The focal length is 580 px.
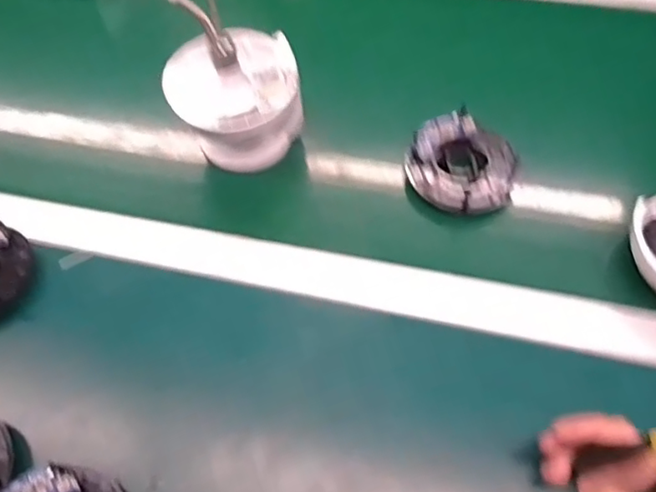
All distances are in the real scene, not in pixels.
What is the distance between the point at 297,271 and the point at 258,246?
45mm

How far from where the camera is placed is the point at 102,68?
91.4 cm

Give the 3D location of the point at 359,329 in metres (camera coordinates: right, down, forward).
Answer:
(0.026, 0.069, 0.468)

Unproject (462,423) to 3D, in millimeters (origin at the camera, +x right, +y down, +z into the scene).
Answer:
(104, 137, 442)

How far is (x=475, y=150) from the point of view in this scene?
0.561 meters

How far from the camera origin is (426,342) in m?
0.461

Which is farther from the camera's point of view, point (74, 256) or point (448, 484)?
point (74, 256)

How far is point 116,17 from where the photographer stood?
891mm

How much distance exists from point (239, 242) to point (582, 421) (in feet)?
1.024

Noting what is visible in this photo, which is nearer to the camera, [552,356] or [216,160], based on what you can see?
[552,356]

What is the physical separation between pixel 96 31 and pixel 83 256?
1.684 ft

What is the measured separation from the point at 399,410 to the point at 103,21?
76.0 cm

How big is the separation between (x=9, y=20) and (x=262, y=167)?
1.726 feet

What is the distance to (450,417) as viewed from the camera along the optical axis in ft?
1.453

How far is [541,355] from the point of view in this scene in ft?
1.471

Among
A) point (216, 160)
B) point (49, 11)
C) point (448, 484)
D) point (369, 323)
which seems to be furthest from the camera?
point (49, 11)

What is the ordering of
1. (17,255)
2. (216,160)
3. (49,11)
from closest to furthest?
(17,255) → (216,160) → (49,11)

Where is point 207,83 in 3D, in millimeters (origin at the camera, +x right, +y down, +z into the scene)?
(-112, -150, 538)

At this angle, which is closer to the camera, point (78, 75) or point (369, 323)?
point (369, 323)

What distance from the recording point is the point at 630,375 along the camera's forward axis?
0.439 m

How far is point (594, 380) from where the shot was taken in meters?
0.439

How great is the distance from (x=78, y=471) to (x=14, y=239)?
23.0 centimetres

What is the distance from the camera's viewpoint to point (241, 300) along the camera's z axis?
50.1 centimetres
